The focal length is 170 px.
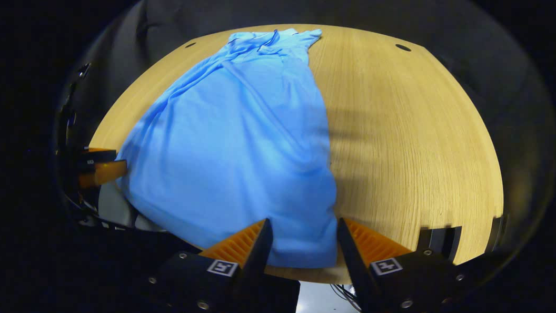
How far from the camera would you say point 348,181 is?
0.489ft

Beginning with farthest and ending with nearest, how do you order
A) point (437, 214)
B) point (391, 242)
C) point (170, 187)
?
point (170, 187) > point (437, 214) > point (391, 242)

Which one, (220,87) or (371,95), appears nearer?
(371,95)

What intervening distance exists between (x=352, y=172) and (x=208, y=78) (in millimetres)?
297

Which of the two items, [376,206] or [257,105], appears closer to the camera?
[376,206]

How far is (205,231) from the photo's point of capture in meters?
0.140

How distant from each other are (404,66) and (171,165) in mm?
478

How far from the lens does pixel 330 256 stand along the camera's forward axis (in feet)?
0.373

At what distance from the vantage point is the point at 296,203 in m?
0.141

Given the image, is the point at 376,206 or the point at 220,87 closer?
the point at 376,206

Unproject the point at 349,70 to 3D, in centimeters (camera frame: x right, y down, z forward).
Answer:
(12.0, -17.3, 24.2)

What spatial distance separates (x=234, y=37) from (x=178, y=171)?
461 millimetres

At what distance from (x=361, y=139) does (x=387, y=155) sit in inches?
1.42

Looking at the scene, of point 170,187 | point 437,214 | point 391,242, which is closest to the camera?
point 391,242

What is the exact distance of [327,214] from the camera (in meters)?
0.132

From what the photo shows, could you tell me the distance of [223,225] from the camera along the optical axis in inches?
5.53

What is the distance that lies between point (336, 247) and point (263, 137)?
14.1cm

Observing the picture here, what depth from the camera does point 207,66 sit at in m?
0.280

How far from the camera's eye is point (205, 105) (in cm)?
22.6

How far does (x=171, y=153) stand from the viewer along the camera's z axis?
0.625ft

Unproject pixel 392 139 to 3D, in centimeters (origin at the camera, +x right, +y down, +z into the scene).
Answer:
(13.2, -2.1, 16.3)

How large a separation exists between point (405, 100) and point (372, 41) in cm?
34.2

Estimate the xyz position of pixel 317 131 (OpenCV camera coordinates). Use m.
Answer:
(0.042, -0.031, 0.176)
